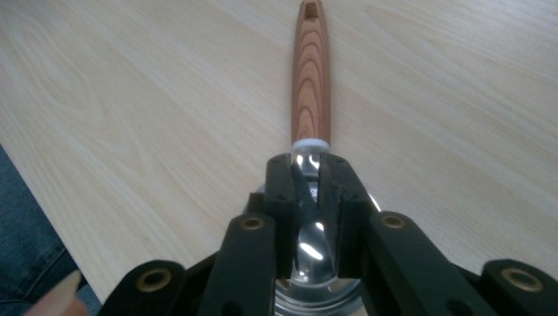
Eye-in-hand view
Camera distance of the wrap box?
not visible
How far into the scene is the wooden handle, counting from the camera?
17.7 centimetres
